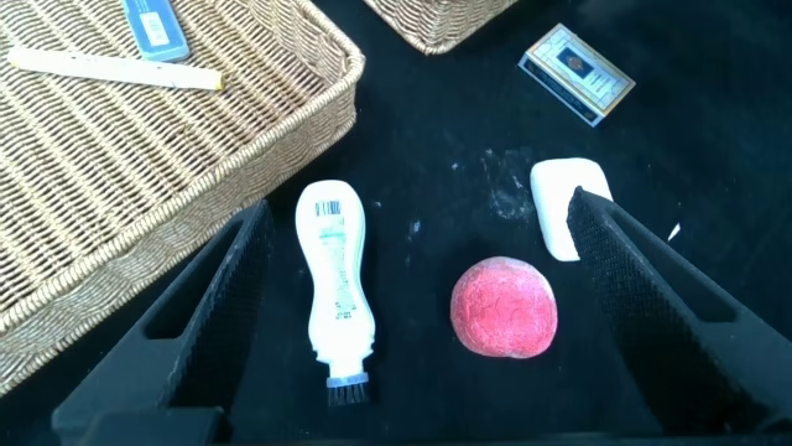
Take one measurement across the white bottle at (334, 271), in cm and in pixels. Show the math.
Real size ~ 14.6 cm
Edges: (326, 181), (347, 403)
Size in the image = sqrt((347 - 326)**2 + (403 - 181)**2) = 223 px
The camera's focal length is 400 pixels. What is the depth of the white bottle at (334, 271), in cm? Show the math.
Depth = focal length * real size / size in the image = 400 * 14.6 / 223 = 26.2 cm
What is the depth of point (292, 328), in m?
0.279
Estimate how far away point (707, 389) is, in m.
0.069
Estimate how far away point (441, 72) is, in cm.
38.0
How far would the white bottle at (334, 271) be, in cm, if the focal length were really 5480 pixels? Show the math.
Depth = focal length * real size / size in the image = 5480 * 14.6 / 223 = 358.8 cm
